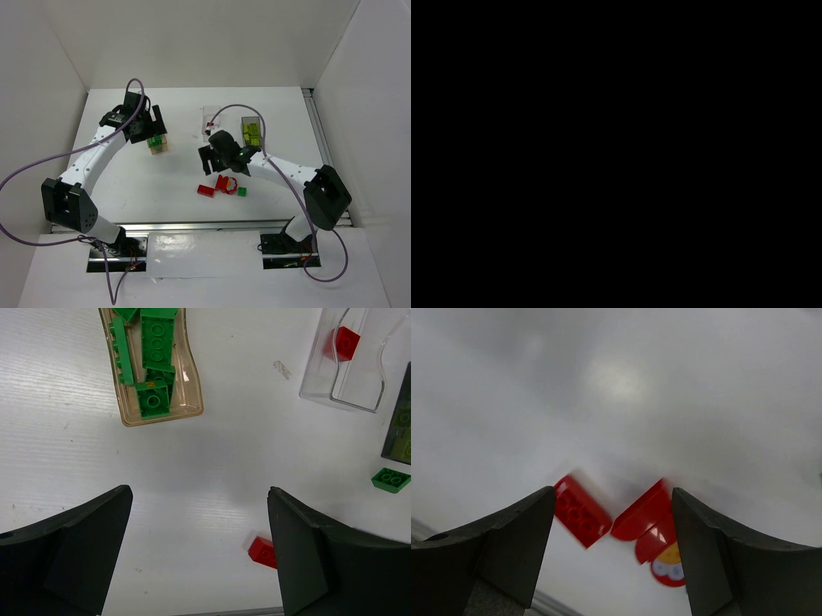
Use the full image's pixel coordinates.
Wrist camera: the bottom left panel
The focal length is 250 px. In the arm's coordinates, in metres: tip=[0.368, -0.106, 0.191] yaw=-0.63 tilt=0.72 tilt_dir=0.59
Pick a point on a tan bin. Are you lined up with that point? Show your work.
Tan bin: at (191, 398)
Where the gripper would land, going straight down: (160, 447)
Gap right in the picture ~ 0.039 m
Gap up in the picture ~ 0.060 m
Picture right, in the arm's axes = (cos(yaw), sin(yaw)) = (cos(-0.63), sin(-0.63)) = (0.808, -0.589)
Picture up, in the arm's axes = (-sin(yaw), cos(yaw)) = (0.589, 0.808)
Move = gap right * picture right + gap up * picture up = 0.039 * (0.808, -0.589) + 0.060 * (0.589, 0.808) = (0.067, 0.026) m
Target = tip + move = (0.368, -0.106) + (0.067, 0.026) = (0.435, -0.080) m
Length of the move = sqrt(0.067**2 + 0.026**2) = 0.072 m
Lined up (within 0.02 m)? 0.072 >= 0.02, so no
